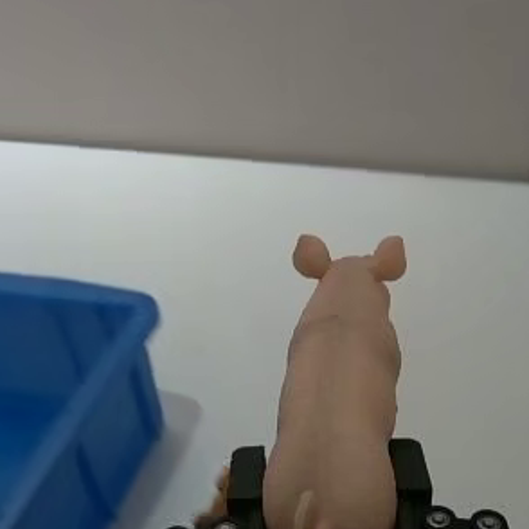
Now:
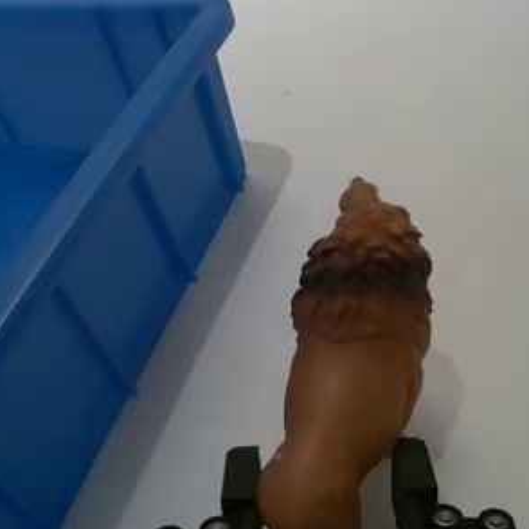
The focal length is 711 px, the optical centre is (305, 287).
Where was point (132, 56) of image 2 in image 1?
[77, 332]
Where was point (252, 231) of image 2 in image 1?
[165, 474]
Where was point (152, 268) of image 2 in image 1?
[81, 515]
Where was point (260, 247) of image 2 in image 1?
[169, 489]
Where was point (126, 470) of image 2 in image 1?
out of view
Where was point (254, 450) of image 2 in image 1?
on the gripper
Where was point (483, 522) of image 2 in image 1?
on the gripper
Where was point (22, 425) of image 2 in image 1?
out of view
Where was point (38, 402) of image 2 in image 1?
out of view
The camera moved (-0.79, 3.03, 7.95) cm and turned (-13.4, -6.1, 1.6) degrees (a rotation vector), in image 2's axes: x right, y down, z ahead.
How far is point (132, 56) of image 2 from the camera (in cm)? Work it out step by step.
Match in image 1: (77, 332)
Lens distortion: small
Corrected for the turn = (77, 332) rotated by (13.4, 6.1, -1.6) degrees = (155, 171)
Shift in y = 171 - 56 = 115 px
Pixels from centre = 171 - 287 = -116 px
Depth = (focal length * move down - pixels from centre * move ahead) / shift = (711 * 3.03 - (-116) * 7.95) / 115 = (2154.33 - (-922.2)) / 115 = 3076.53 / 115 = 26.8 cm
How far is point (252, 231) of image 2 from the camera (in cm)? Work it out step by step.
Match in image 1: (165, 474)
Lens distortion: small
Corrected for the turn = (165, 474) rotated by (13.4, 6.1, -1.6) degrees = (249, 305)
Shift in y = 305 - 231 = 74 px
Pixels from centre = 305 - 287 = 18 px
Depth = (focal length * move down - pixels from centre * move ahead) / shift = (711 * 3.03 - 18 * 7.95) / 74 = (2154.33 - 143.1) / 74 = 2011.23 / 74 = 27.2 cm
